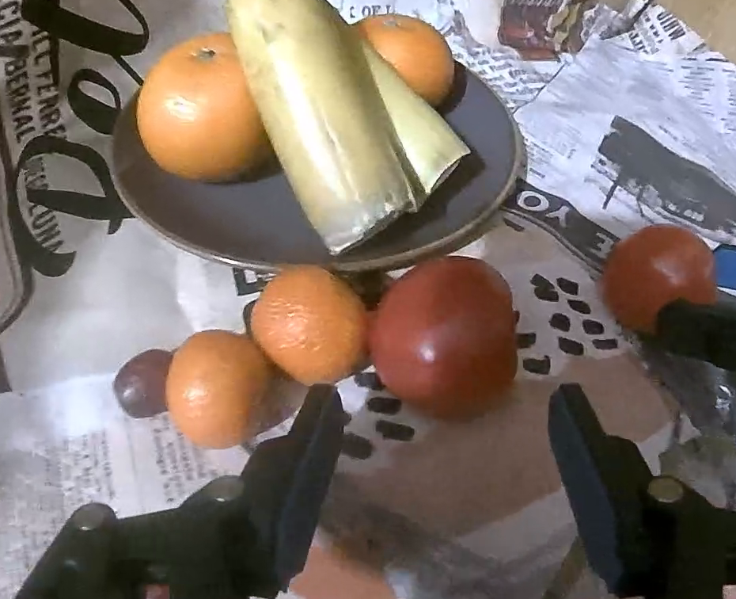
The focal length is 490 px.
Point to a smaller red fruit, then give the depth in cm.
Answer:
(658, 276), 15.1 cm

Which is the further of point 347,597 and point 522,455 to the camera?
point 522,455

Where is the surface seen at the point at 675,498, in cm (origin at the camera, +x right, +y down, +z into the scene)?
(4.9, 3.4, 6.3)

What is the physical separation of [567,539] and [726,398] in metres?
0.091

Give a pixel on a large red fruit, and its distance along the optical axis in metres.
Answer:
(444, 335), 0.129 metres

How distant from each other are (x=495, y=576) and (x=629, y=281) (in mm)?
113

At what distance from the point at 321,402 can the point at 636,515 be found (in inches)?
2.86

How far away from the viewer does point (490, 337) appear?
5.10 inches

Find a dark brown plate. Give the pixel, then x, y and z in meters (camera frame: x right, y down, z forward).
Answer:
[503, 173], at (0.058, -0.054, 0.198)

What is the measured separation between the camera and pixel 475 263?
0.466 ft

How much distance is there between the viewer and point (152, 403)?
0.453 ft

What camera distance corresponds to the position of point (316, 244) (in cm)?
17.5

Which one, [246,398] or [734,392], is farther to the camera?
[734,392]

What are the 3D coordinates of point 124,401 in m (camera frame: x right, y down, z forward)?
(-0.077, 0.032, 0.137)

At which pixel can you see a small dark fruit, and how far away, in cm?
(138, 387), 13.7 cm

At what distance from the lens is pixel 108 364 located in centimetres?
15.4

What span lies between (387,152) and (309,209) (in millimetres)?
31

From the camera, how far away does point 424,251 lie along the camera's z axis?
6.71 inches

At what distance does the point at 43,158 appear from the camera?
210mm

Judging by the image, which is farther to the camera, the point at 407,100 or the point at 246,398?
the point at 407,100

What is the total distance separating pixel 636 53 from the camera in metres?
0.359
